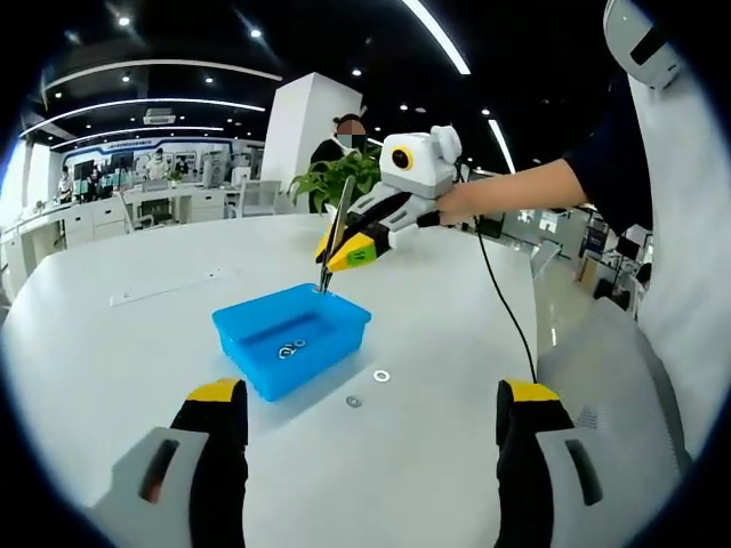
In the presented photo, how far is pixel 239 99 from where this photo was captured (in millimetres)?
3341

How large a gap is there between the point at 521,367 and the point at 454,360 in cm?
12.1

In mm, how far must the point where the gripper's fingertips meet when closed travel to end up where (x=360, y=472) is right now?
111

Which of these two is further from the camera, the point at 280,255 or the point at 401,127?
the point at 401,127

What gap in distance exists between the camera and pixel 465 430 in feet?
0.654

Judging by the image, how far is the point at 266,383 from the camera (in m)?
0.188

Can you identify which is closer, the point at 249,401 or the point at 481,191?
the point at 249,401

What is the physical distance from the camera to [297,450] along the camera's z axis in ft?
0.524

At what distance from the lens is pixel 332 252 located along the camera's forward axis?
0.751ft

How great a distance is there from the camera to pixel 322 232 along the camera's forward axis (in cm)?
93.1

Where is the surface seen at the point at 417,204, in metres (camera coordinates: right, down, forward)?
(0.051, -0.075, 0.247)

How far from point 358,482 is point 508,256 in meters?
1.331

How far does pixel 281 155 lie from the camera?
9.882 ft

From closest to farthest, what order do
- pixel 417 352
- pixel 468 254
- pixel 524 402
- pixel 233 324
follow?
pixel 524 402
pixel 233 324
pixel 417 352
pixel 468 254

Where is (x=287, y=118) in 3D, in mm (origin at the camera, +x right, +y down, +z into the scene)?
(-1210, -2292, 2831)

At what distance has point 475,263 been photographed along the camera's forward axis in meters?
0.884

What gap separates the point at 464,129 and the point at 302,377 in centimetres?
506.8

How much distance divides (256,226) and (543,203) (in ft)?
3.050

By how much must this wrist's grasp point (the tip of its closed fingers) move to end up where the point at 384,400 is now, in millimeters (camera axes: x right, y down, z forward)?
(12, 77, 120)

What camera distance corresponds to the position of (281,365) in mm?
195

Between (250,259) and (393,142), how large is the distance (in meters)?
0.461

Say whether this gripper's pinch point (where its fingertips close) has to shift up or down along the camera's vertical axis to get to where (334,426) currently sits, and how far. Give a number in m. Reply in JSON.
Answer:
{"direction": "down", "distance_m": 0.084}

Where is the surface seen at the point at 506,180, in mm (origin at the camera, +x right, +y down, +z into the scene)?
(185, -128, 272)

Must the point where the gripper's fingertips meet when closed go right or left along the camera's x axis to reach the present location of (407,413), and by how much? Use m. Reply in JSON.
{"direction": "right", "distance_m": 0.035}

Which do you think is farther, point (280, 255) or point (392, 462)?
point (280, 255)

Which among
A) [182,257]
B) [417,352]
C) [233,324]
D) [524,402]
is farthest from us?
[182,257]

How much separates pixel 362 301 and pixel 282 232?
0.554 meters
